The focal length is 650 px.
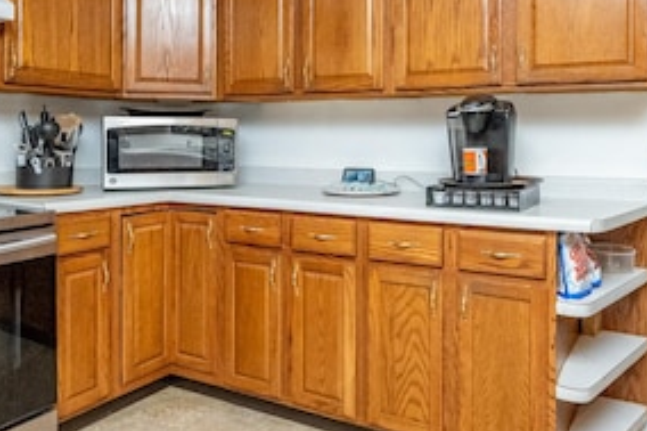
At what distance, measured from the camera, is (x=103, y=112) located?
3.33 metres

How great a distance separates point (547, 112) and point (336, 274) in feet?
3.65

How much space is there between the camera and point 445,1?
246 cm

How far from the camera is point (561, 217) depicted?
1967 mm

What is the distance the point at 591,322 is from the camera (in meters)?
2.53

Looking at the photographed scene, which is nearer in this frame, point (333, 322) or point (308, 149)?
point (333, 322)

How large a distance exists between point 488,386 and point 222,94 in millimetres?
1818

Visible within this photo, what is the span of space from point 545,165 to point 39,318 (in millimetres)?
2002

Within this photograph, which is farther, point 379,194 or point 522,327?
point 379,194

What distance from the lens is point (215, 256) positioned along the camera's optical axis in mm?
2764

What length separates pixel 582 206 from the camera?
226 centimetres

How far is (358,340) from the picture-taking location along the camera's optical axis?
2418mm

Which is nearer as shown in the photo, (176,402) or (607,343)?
(607,343)

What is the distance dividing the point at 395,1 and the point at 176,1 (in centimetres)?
111

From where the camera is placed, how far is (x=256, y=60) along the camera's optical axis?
9.84 feet

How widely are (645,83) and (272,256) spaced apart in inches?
59.5

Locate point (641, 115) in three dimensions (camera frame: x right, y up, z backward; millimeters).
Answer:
(1240, 394, -2438)

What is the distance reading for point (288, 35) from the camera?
288cm

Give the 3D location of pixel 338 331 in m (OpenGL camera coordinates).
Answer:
(0.06, -0.42, -2.47)

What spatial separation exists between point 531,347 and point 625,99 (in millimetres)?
1096

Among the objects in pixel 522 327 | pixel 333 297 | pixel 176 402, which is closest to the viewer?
pixel 522 327

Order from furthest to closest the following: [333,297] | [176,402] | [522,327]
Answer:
[176,402], [333,297], [522,327]

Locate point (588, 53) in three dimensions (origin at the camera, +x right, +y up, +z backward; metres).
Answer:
(0.94, 0.58, -2.21)
